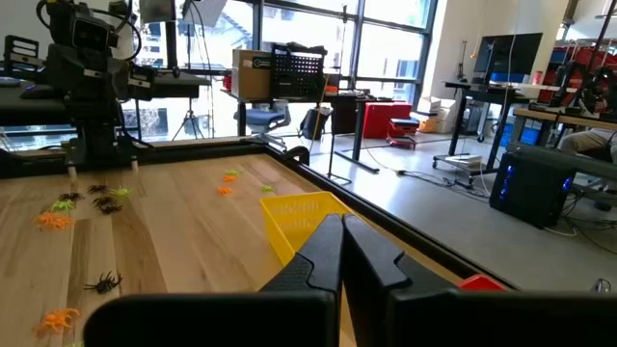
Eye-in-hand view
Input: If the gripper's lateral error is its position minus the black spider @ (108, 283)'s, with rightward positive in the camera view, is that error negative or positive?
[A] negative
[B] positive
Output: [B] positive
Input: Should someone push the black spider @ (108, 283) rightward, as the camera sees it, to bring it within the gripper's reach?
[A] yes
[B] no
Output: [A] yes
